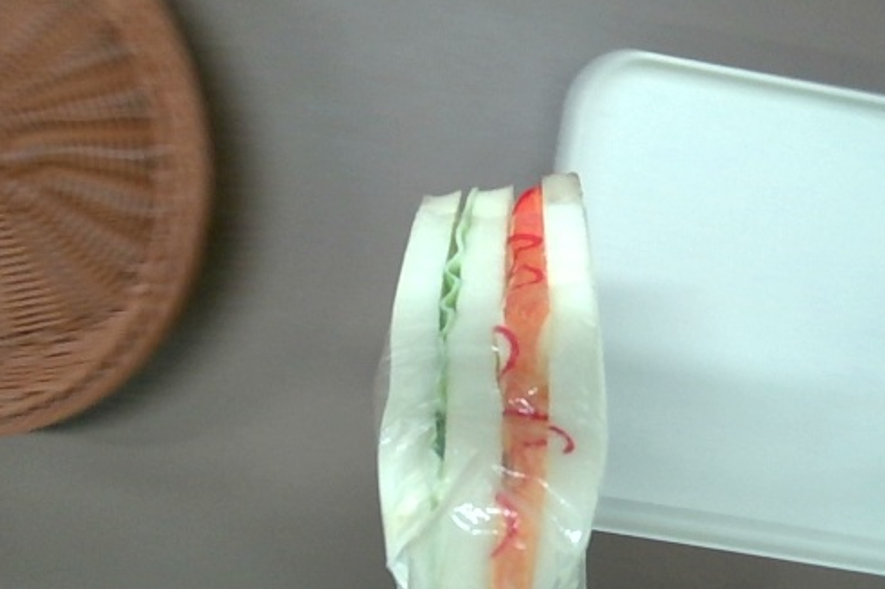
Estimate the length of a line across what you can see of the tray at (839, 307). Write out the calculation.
True size ~ 27.0 cm
Edge pixels: (802, 561), (876, 97)
Apparent size = sqrt((876 - 802)**2 + (561 - 97)**2) = 470 px
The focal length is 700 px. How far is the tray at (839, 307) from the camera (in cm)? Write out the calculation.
Distance from the camera = focal length * true size / apparent size = 700 * 27.0 / 470 = 40.2 cm
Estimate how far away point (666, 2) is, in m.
0.36
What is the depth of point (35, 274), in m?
0.38
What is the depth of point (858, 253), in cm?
38.6
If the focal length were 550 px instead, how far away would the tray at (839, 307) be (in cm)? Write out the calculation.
Distance from the camera = focal length * true size / apparent size = 550 * 27.0 / 470 = 31.6 cm
